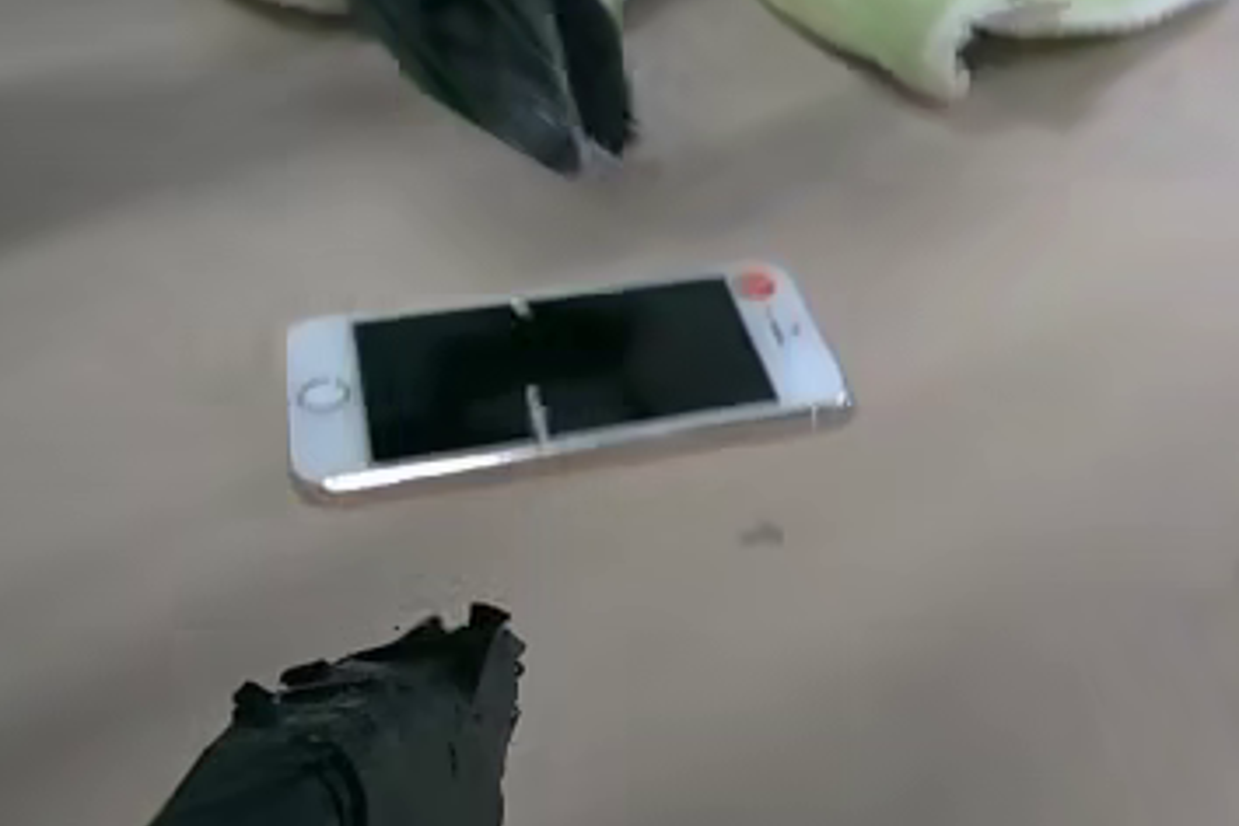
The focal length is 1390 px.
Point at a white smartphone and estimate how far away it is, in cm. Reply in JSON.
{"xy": [432, 397], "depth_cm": 28.8}
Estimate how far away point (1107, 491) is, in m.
0.29
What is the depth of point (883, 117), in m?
0.40
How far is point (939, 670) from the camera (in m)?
0.25
